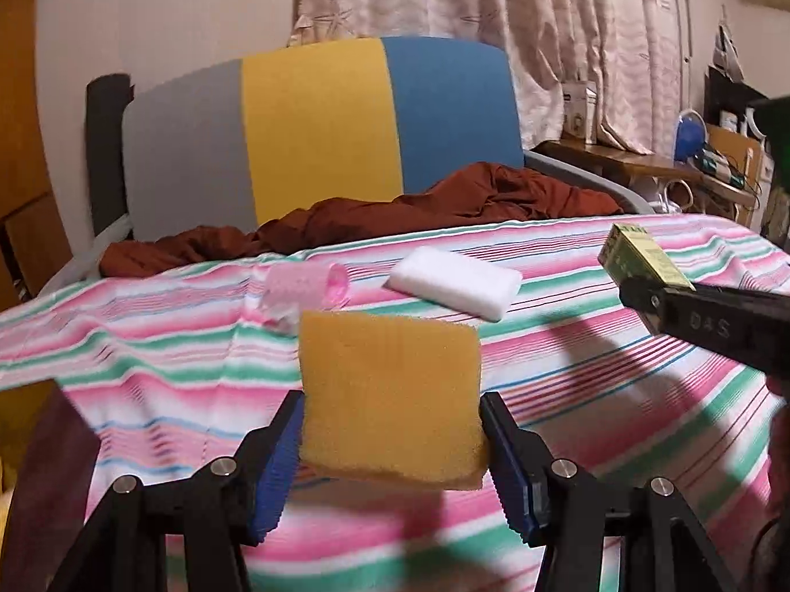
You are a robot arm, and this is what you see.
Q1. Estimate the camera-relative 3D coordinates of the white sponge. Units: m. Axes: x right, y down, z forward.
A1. 0.051, -0.016, 0.263

